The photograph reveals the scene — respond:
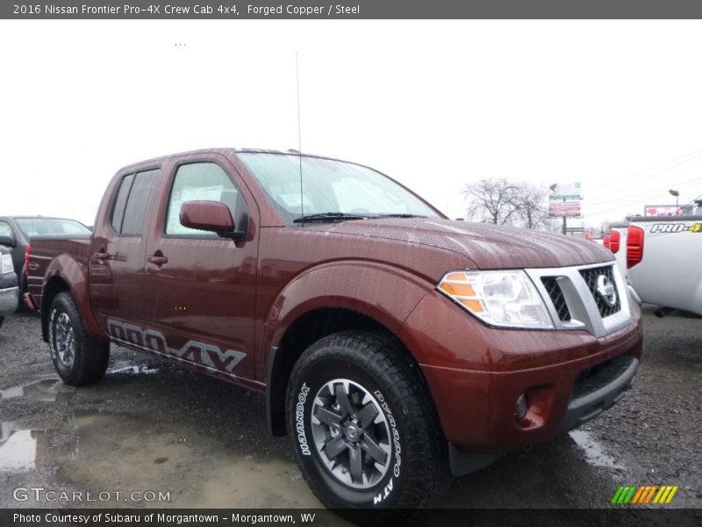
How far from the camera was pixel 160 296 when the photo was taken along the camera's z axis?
3281 mm

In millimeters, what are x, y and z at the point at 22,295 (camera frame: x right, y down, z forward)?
(-5616, 547, 8555)

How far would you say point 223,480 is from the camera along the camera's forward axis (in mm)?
2730

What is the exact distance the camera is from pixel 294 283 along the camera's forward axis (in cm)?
246

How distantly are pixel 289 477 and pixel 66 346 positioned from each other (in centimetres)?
282

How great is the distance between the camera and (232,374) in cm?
286

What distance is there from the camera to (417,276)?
6.77ft

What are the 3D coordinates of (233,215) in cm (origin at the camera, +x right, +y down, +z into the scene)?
(-68, -28, 291)

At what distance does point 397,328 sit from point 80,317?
10.6ft

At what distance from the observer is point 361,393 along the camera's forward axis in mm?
2223

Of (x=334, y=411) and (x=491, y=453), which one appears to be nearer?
(x=491, y=453)

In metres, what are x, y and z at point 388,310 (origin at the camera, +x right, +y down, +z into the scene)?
(0.15, 0.19, 2.06)

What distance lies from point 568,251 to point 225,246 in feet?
5.97

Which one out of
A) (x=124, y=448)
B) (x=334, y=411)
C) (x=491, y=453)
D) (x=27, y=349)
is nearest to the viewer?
(x=491, y=453)

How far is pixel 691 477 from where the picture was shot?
2.70 meters

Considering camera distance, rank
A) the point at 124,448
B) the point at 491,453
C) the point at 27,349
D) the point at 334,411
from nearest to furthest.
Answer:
the point at 491,453
the point at 334,411
the point at 124,448
the point at 27,349

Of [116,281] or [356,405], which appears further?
[116,281]

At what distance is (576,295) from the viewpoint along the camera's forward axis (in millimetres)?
2129

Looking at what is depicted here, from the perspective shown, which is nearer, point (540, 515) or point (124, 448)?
point (540, 515)

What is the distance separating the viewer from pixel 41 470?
2902 millimetres

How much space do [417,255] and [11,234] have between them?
8954mm

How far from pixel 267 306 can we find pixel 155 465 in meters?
1.21

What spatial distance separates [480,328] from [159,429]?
2.55m
